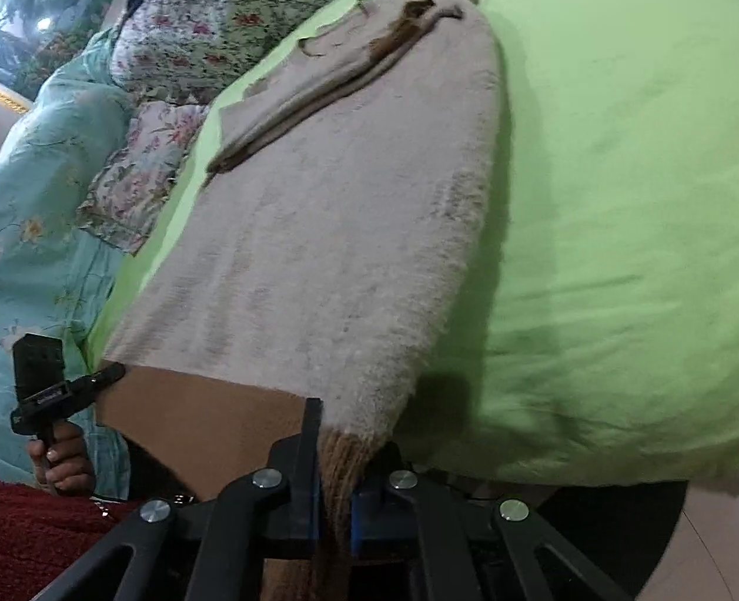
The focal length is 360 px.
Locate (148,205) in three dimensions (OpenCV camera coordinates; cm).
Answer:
(-51.8, -23.6, 73.0)

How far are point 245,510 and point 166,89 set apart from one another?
1.034 m

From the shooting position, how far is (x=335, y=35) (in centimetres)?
43.1

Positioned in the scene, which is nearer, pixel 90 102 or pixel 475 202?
pixel 475 202

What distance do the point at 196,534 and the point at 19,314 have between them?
2.737 ft

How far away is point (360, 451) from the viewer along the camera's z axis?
84 millimetres

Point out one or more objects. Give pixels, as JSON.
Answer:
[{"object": "sweater", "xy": [335, 210]}, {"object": "turquoise quilt", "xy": [11, 222]}]

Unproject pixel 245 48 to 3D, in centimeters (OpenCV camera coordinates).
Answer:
(-24.9, -54.9, 61.4)

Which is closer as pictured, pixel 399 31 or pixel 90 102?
pixel 399 31

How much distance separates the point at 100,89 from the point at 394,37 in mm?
913

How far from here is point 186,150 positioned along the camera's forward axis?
74.6cm

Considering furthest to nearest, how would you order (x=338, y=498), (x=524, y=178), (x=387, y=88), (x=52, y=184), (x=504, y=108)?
(x=52, y=184)
(x=387, y=88)
(x=504, y=108)
(x=524, y=178)
(x=338, y=498)

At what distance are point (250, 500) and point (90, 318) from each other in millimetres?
847

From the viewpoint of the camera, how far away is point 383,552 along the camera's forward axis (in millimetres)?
64

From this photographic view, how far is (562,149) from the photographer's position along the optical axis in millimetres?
121

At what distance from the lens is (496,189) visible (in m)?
0.138

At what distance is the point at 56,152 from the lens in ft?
1.893

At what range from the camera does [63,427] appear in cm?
25.0
